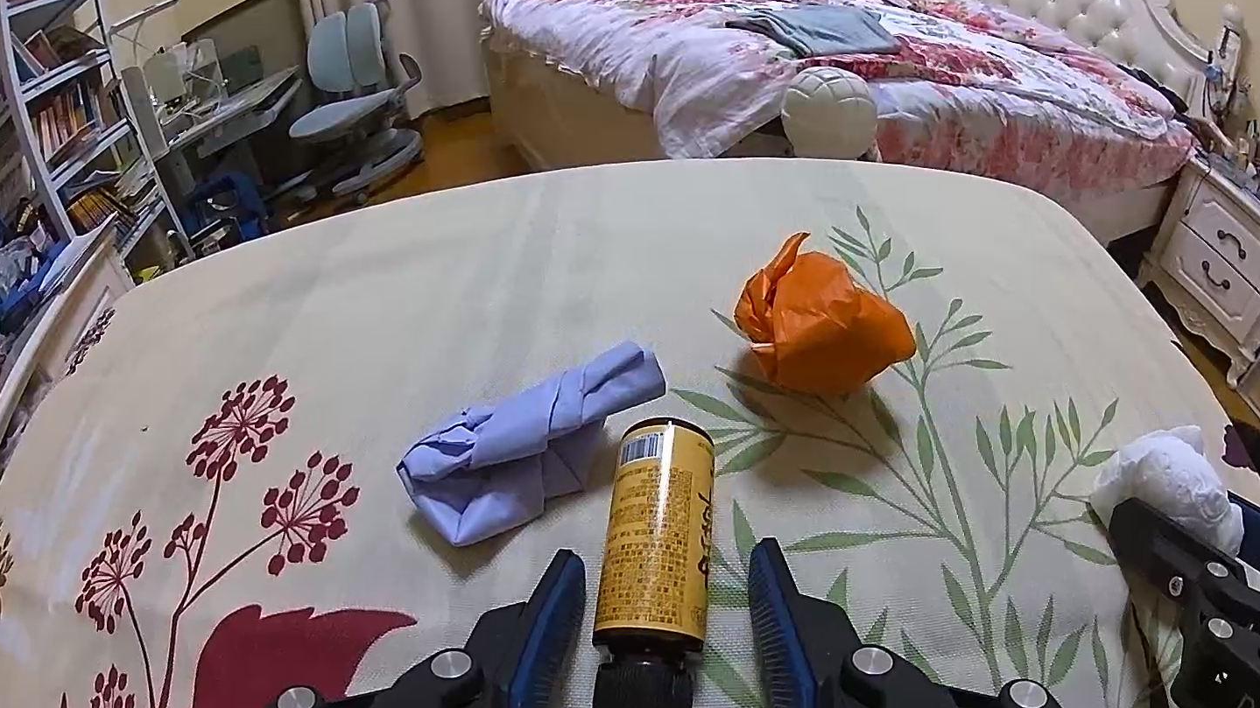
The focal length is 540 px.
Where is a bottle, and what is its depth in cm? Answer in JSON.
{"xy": [650, 616], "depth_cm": 9.9}
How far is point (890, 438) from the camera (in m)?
0.147
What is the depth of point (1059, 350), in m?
0.172
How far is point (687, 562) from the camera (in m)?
0.108
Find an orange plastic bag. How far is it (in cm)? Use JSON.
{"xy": [820, 336], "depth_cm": 12.3}
